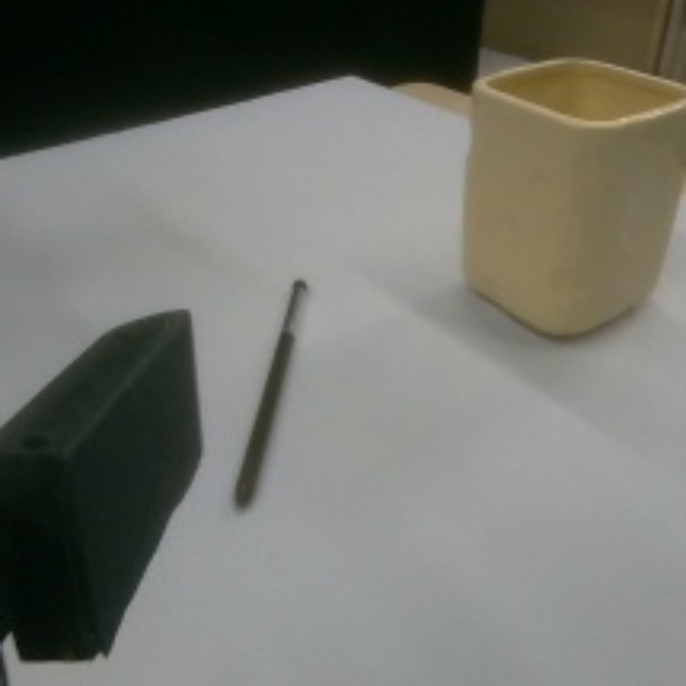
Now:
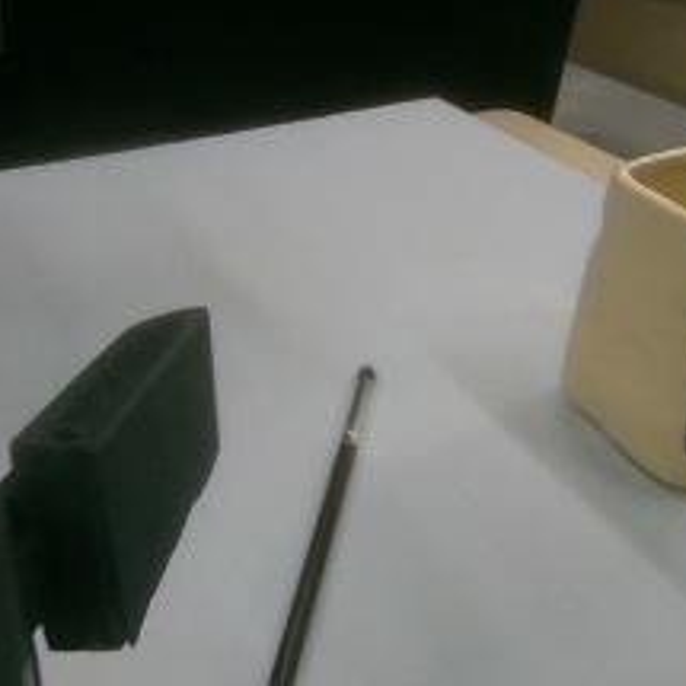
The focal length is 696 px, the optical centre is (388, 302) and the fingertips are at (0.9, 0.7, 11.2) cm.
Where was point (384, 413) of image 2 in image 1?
[316, 312]
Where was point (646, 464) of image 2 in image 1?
[537, 325]
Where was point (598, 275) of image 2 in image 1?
[474, 173]
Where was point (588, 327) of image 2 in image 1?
[473, 220]
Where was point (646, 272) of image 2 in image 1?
[506, 159]
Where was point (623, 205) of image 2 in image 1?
[484, 109]
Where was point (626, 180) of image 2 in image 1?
[484, 88]
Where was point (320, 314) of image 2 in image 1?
[258, 247]
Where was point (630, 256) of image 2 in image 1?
[495, 151]
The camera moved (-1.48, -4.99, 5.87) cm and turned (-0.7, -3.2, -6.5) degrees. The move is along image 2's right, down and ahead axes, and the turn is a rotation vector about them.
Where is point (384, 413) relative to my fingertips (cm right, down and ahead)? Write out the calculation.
In image 1: (316, 312)
Lens distortion: small
With the camera's turn undone = (316, 312) rotated by (0.7, 3.2, 6.5) degrees = (355, 298)
Disparity in y = 298 - 413 = -115 px
Pixels from centre = 298 - 302 = -4 px
Depth = (focal length * move down - pixels from centre * move ahead) / disparity = (696 * (-4.99) - (-4) * 5.87) / (-115) = (-3473.04 - (-23.48)) / (-115) = -3449.56 / (-115) = 30.0 cm
Right of the camera = (x - centre x) * depth / focal length = (384 - 388) * 30.0 / 696 = -0.2 cm
Down from the camera = (y - centre y) * depth / focal length = (413 - 302) * 30.0 / 696 = 4.8 cm
Offset = (right, down, depth) - fingertips = (-0.2, 4.8, 30.0) - (0.9, 0.7, 11.2) = (-1.1, 4.1, 18.8) cm
Between the fingers? no
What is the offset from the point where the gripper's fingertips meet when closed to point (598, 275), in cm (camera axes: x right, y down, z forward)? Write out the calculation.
In image 1: (474, 173)
Lens distortion: small
With the camera's turn undone = (474, 173) rotated by (0.7, 3.2, 6.5) degrees = (529, 176)
Disparity in y = 176 - 275 = -99 px
Pixels from centre = 176 - 302 = -126 px
Depth = (focal length * move down - pixels from centre * move ahead) / disparity = (696 * (-4.99) - (-126) * 5.87) / (-99) = (-3473.04 - (-739.62)) / (-99) = -2733.42 / (-99) = 27.6 cm
Right of the camera = (x - centre x) * depth / focal length = (598 - 388) * 27.6 / 696 = 8.3 cm
Down from the camera = (y - centre y) * depth / focal length = (275 - 302) * 27.6 / 696 = -1.1 cm
Offset = (right, down, depth) - fingertips = (8.3, -1.1, 27.6) - (0.9, 0.7, 11.2) = (7.4, -1.8, 16.4) cm
Between the fingers? no
